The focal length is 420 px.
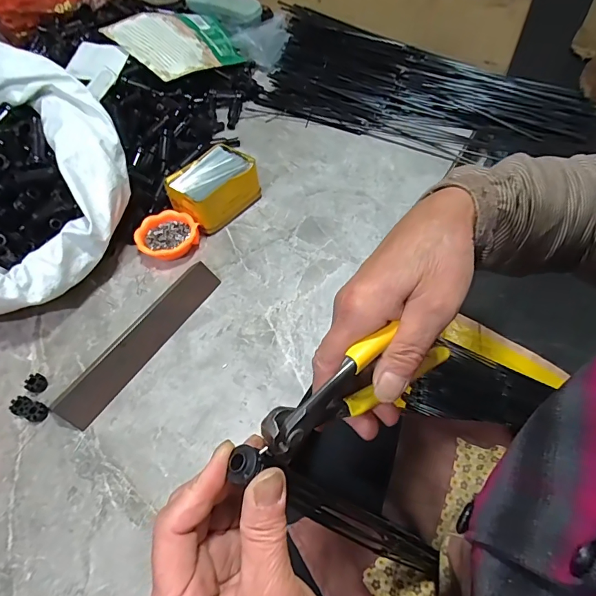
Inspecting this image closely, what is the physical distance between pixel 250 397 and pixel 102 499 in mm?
157

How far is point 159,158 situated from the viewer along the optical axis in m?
0.625

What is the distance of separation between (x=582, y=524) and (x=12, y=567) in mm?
421

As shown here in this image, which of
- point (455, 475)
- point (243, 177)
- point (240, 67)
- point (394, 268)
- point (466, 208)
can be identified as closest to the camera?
point (394, 268)

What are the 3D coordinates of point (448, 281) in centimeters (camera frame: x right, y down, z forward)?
(8.2, -0.9, 22.7)

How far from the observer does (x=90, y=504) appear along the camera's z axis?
368mm

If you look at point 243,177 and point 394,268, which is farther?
point 243,177

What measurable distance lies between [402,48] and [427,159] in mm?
253

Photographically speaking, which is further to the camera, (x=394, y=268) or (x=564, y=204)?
(x=564, y=204)

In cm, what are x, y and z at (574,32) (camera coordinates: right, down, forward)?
(141.2, -135.6, 212.2)

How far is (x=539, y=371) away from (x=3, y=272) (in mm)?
1340

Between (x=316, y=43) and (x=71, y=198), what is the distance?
580 mm

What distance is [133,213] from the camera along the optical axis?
0.565 metres

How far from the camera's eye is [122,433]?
15.96 inches

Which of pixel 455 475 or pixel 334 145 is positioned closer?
pixel 455 475

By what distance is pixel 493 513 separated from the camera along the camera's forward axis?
275mm

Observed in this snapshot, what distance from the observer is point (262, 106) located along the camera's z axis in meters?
0.769

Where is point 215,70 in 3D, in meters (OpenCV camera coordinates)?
(-0.159, -0.436, 0.796)

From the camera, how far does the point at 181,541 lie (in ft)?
0.639

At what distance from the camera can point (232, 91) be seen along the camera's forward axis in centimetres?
78.7

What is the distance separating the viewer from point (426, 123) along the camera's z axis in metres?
0.692

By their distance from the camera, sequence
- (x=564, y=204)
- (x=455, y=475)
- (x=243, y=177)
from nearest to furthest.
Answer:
(x=564, y=204) → (x=455, y=475) → (x=243, y=177)

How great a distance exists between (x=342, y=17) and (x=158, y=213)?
0.626 metres
